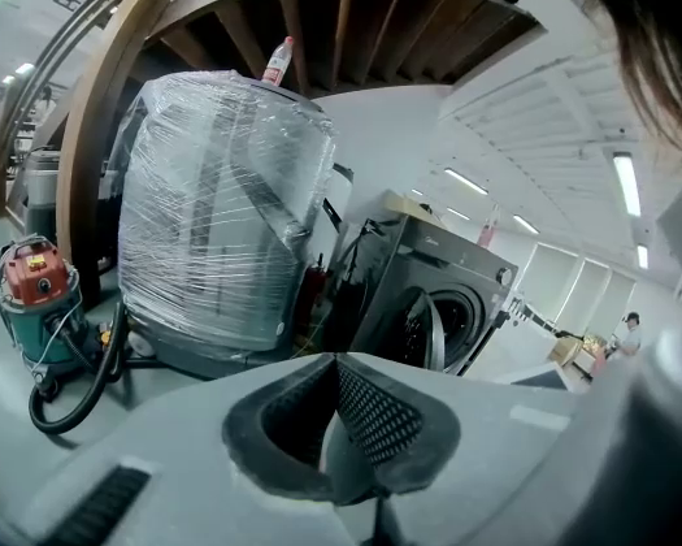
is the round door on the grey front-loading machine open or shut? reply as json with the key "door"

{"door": "open"}

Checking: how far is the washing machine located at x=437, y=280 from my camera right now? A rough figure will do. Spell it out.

sixty-three centimetres

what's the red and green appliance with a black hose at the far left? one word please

vacuum

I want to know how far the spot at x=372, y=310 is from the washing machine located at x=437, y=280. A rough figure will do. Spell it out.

twenty-four centimetres

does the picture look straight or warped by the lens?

it looks strongly warped, like it was taken through a fisheye lens.

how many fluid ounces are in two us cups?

two us cups is 16 us fluid ounces.

